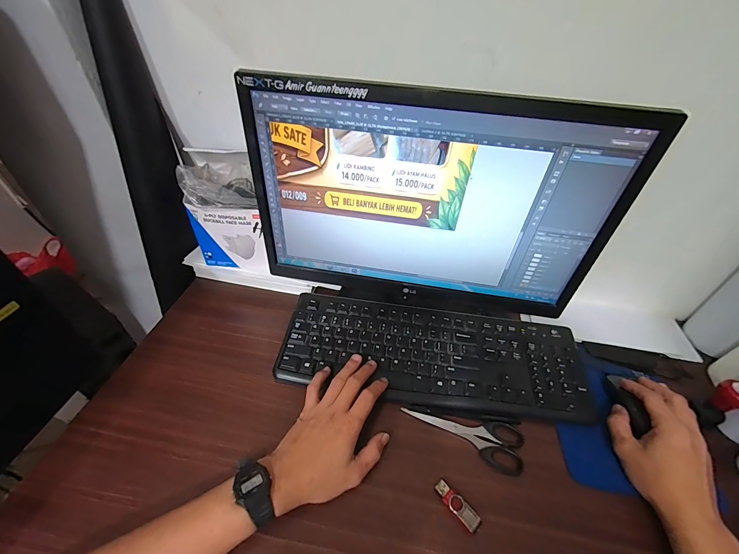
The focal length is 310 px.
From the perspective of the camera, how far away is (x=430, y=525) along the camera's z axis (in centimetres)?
32.9

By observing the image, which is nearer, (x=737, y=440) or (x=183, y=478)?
(x=183, y=478)

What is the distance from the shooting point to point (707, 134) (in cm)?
40.5

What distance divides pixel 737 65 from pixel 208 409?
787 mm

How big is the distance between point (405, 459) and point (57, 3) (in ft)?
2.223

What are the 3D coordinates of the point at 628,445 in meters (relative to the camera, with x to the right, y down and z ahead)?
(0.314, 0.204, 0.377)

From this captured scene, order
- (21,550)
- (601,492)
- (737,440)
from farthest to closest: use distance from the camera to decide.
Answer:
(737,440), (601,492), (21,550)

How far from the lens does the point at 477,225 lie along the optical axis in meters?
0.412

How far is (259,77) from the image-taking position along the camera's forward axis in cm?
32.2

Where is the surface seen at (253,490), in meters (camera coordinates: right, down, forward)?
(-0.113, 0.209, 0.304)

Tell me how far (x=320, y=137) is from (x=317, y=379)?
297mm

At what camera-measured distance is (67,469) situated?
1.142ft

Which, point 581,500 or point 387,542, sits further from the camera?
point 581,500

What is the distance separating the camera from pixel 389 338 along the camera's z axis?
47.6 centimetres

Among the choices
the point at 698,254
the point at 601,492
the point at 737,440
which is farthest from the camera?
the point at 698,254

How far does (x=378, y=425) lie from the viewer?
407 mm

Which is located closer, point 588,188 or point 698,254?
point 588,188

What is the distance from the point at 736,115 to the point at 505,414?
1.550ft

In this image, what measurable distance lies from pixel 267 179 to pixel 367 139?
5.55 inches

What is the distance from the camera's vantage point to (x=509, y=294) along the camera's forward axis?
0.446 meters

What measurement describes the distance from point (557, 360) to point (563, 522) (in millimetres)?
199

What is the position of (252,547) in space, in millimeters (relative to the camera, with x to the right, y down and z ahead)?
(-117, 270, 310)

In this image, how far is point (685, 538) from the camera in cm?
30.5
